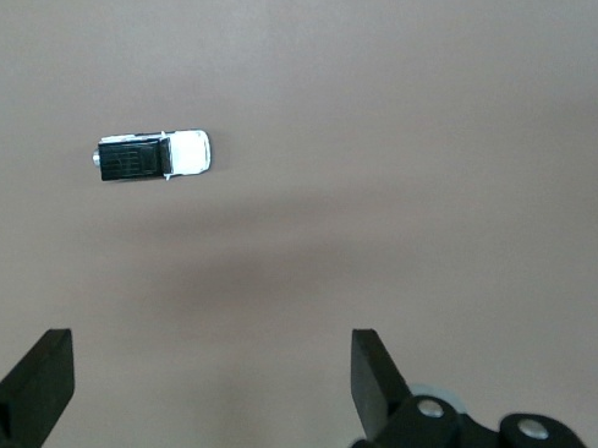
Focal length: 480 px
Relative to my fingertips, how far to the side is the toy at pixel (x=154, y=156)? 9.1 cm left
In the robot's wrist image, does the tool tip move up or down to aim at the toy at pixel (x=154, y=156)? up
What distance along the pointing axis separates the jaws from the toy at pixel (x=154, y=156)? 37.7 cm
